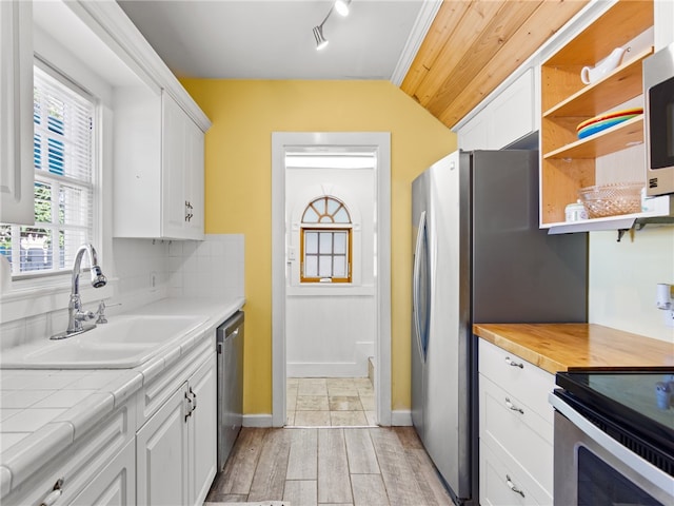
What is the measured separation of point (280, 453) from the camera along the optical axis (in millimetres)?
2477

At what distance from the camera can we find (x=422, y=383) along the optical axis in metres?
2.46

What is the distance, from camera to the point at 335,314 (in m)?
4.23

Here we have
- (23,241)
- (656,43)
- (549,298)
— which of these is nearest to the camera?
(656,43)

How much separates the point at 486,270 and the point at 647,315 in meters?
0.65

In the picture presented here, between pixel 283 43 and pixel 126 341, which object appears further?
pixel 283 43

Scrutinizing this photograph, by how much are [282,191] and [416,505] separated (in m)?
2.17

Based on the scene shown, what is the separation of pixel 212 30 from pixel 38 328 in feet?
6.01

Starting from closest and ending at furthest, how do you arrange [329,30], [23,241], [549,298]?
[23,241] < [549,298] < [329,30]

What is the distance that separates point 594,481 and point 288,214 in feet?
12.2

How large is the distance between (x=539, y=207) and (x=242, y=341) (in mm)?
2063

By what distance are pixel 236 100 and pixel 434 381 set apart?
2410 millimetres

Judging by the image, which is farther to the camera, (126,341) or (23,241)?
(126,341)

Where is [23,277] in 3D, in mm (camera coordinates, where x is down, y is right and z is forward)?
(101, -1273, 1553)

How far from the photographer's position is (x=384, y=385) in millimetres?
2887

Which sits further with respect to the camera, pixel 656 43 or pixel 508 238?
pixel 508 238

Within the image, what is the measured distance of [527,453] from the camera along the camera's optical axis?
56.4 inches

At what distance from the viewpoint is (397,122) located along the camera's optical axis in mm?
2926

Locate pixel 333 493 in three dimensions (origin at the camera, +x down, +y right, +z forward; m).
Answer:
(1.30, -0.02, 2.07)

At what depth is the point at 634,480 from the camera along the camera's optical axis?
85 centimetres

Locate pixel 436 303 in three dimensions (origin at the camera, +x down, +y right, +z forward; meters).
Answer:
(0.29, 0.57, 2.18)

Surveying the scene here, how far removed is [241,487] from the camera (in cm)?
211

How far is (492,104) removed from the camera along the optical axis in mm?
2295
